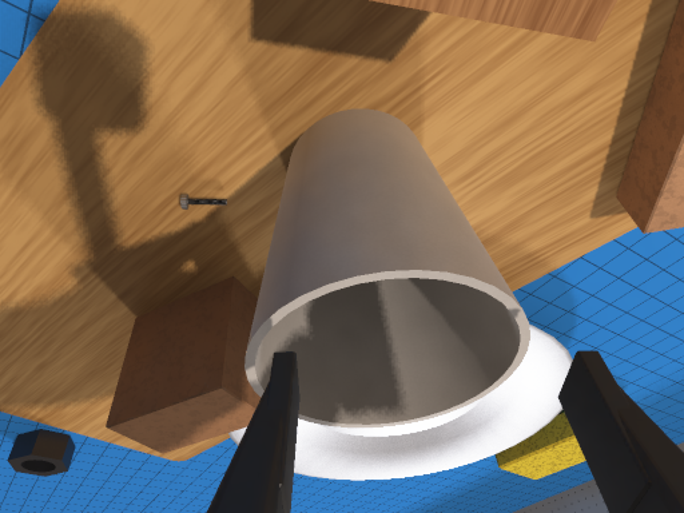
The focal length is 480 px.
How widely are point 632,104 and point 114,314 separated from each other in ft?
0.95

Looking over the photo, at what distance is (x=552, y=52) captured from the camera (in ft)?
0.62

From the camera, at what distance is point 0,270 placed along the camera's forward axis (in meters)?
0.25

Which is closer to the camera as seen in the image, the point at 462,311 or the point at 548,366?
the point at 462,311

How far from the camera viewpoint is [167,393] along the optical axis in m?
0.23

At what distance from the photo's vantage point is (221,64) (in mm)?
183

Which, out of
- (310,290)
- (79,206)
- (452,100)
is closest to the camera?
(310,290)

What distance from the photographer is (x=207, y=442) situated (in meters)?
0.42

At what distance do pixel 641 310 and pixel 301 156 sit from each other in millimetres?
266

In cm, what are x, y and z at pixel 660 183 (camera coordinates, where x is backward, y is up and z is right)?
(-20.8, 3.1, 13.8)

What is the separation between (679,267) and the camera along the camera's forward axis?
293 millimetres

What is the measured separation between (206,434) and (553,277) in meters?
0.22

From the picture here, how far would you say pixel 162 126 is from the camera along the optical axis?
7.87 inches

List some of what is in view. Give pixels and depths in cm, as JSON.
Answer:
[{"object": "sponge", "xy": [543, 450], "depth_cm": 41.0}, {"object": "bolt", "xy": [189, 202], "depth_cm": 22.3}, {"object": "nut", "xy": [42, 449], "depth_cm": 37.0}, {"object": "box", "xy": [187, 370], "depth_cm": 23.7}, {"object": "cup", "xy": [388, 327], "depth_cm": 20.3}]

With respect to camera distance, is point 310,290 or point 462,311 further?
point 462,311

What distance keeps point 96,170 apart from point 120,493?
0.41 meters

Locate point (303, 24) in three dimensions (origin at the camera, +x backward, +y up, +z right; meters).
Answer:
(-0.175, 0.084, -0.014)

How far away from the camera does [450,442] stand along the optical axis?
0.43m
